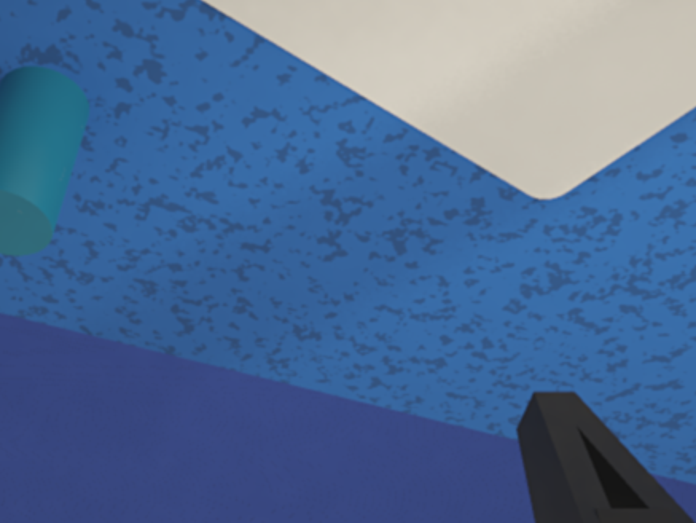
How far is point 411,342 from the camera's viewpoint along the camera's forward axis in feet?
1.828

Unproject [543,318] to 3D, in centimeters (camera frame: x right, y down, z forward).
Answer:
(11.7, 3.4, 53.2)

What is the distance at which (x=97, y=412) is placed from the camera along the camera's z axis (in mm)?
2436

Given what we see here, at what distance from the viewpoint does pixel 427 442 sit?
250.9 centimetres

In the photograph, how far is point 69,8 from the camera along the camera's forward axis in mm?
356

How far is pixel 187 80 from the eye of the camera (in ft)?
1.270

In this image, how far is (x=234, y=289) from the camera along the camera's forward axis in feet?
1.693

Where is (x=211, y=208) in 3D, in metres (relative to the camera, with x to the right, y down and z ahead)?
(-0.075, -0.029, 0.457)

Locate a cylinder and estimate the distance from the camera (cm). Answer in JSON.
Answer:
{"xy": [21, 163], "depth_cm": 34.4}

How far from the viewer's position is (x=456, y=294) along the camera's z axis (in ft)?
1.690

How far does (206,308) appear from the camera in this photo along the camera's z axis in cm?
53.3

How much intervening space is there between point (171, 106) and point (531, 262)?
220 mm
